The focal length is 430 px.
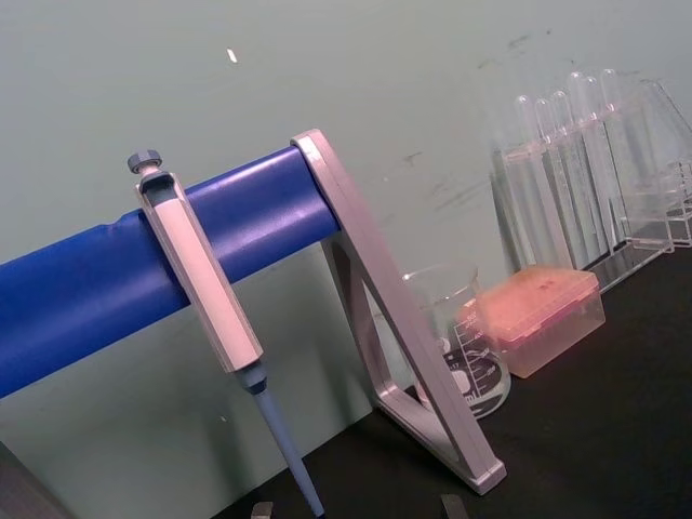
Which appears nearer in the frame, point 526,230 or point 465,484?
point 465,484

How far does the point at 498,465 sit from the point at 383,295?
0.576 feet

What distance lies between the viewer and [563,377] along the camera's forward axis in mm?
416

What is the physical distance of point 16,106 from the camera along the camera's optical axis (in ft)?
1.140

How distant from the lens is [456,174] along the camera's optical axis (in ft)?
1.770

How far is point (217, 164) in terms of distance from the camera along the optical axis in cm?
41.9

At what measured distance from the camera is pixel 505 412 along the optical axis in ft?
1.331

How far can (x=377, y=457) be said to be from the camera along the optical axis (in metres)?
0.427

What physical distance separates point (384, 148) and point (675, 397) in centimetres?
36.7

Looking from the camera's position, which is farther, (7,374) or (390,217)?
(390,217)

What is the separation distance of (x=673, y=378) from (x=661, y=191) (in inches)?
14.07

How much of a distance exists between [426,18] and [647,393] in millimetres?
448

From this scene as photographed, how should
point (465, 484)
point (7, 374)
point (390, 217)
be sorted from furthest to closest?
point (390, 217)
point (465, 484)
point (7, 374)

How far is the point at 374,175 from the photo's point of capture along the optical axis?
48.9 centimetres

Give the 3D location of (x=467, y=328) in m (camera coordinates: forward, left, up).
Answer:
(0.422, -0.119, -0.075)

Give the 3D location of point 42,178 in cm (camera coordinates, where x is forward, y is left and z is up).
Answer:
(36.3, 26.2, 6.4)

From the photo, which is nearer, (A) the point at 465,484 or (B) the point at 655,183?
(A) the point at 465,484

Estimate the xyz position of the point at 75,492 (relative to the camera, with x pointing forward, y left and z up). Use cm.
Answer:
(37.2, 24.0, -21.1)

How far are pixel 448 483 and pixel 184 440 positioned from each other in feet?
0.835

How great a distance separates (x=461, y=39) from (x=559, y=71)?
180mm

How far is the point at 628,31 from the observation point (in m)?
0.645

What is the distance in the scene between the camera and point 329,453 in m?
0.452

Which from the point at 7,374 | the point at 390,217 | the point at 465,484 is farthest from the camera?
the point at 390,217
